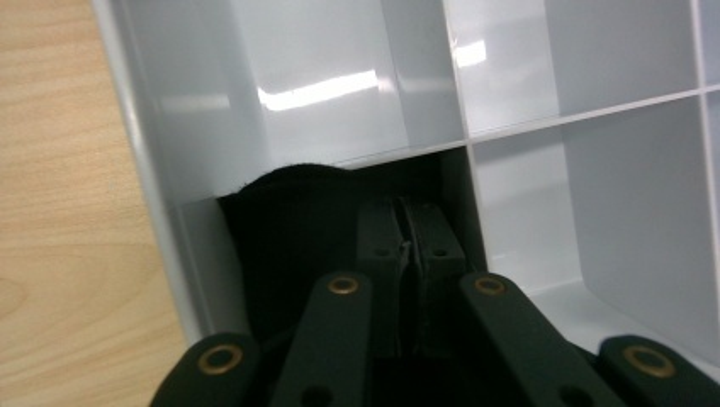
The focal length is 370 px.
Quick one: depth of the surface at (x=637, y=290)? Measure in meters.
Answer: 0.123 m from the camera.
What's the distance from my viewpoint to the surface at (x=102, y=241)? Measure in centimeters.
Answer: Roughly 13.2 cm from the viewpoint.
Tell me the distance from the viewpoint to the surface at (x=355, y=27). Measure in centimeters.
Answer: Depth: 13.1 cm.
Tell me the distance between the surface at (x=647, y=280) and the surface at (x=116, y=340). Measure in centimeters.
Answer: I'd say 18.7 cm.
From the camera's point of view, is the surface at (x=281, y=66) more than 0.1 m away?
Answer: yes
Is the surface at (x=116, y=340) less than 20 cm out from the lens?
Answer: yes
